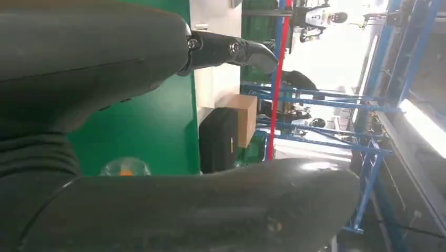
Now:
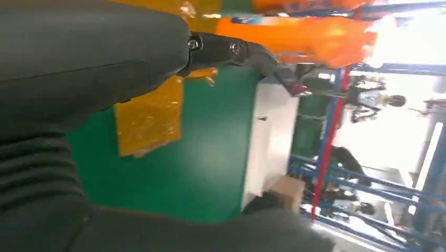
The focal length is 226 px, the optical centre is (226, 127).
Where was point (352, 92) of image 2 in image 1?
[299, 13]
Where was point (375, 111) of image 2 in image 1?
[321, 30]
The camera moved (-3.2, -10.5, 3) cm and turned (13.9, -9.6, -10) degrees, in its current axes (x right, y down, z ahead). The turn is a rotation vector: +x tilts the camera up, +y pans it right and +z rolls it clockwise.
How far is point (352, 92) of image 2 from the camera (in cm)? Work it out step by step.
In image 1: (299, 13)
Lens distortion: small
Without the rotation = (299, 13) rotated by (-13.9, 9.6, 10) degrees = (350, 86)
Disparity in y = 86 - 92 = -6 px, too small to triangulate
Depth by eye: about 354.6 cm
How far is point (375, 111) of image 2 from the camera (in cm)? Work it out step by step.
In image 1: (321, 30)
Lens distortion: small
Without the rotation = (321, 30) rotated by (-13.9, 9.6, 10) degrees = (373, 105)
Disparity in y = 105 - 111 = -6 px, too small to triangulate
Depth by eye: about 361.3 cm
